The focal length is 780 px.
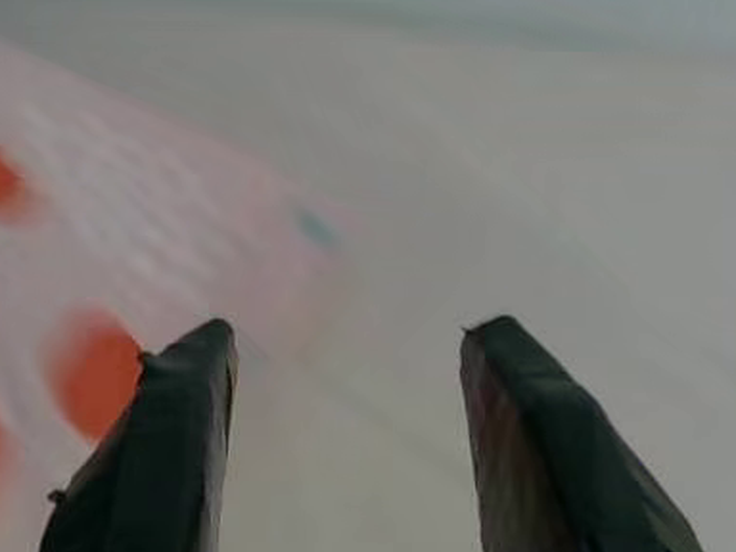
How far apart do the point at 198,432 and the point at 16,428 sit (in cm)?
24.3

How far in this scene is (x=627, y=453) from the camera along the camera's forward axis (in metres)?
0.08

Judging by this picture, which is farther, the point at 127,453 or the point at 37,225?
the point at 37,225

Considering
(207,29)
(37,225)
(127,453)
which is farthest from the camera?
(207,29)

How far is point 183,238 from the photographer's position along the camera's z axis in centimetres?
39.2

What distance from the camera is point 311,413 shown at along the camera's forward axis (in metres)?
0.47

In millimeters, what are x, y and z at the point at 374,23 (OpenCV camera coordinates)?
(7, -276, 853)

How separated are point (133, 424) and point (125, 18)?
2.641ft

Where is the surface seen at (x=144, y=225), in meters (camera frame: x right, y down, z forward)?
(-0.111, -0.025, 0.380)

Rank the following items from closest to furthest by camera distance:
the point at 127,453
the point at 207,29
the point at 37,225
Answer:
the point at 127,453, the point at 37,225, the point at 207,29

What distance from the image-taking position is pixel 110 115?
0.42m

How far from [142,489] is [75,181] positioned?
337mm

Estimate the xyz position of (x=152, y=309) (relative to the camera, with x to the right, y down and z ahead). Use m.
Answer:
(-0.099, 0.016, 0.351)

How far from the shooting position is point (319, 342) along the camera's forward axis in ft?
1.66

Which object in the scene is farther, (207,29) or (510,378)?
(207,29)

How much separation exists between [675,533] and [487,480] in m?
0.03

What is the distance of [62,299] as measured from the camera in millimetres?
328

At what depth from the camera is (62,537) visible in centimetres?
6.8

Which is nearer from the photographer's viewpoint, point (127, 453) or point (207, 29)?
point (127, 453)

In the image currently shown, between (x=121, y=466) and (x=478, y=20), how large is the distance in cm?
89.4

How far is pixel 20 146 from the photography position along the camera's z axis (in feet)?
1.21

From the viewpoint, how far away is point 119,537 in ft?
0.21

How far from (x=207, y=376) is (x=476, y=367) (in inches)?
1.41
